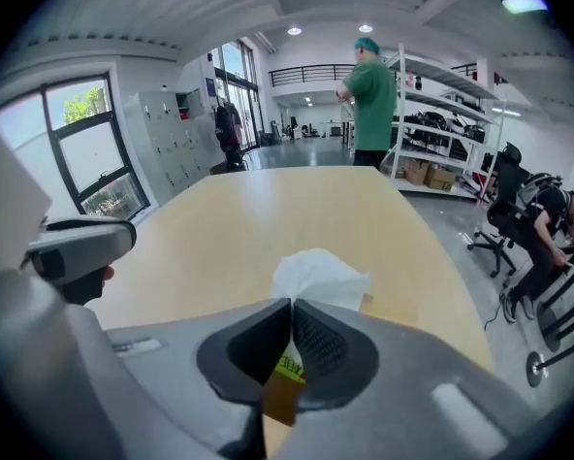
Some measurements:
Is the surface at (191,181) further away from the camera than the surface at (218,146)? (yes/no)
no
Guess how far the surface at (277,117) is from the lens.
504 centimeters
How much distance separates the camera from the surface at (246,93)?
388 centimeters
Okay, the surface at (178,218) versus the surface at (312,119): which one's closer to the camera?
the surface at (178,218)
Need depth of the surface at (405,264) from the camera.
21 centimeters
